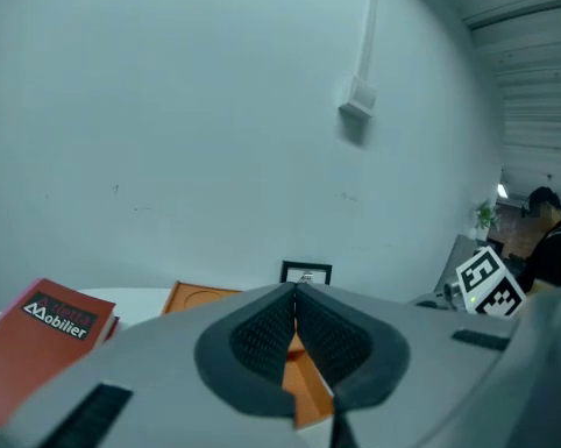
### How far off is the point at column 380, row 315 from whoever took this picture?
It's 66 mm away.

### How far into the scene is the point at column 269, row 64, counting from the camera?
It's about 309 mm away.

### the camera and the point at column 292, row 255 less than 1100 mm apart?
yes

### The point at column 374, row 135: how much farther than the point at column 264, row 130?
Approximately 75 mm.

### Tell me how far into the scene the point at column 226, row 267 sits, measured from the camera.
Roughly 446 mm from the viewpoint.

